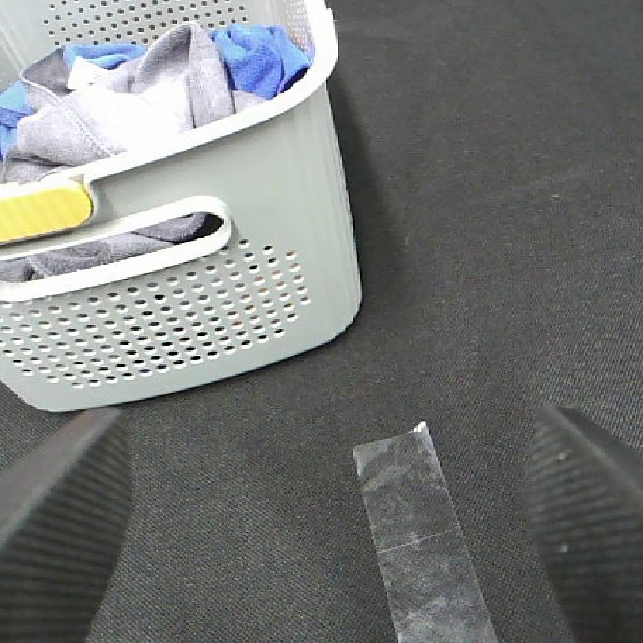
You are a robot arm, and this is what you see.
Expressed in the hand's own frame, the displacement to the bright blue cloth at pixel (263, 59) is 1.6 inches to the left, 1.5 inches up and 16.9 inches forward.
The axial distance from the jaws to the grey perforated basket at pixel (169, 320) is 9.6 inches.
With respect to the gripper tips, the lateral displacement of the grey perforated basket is 3.3 inches to the left.
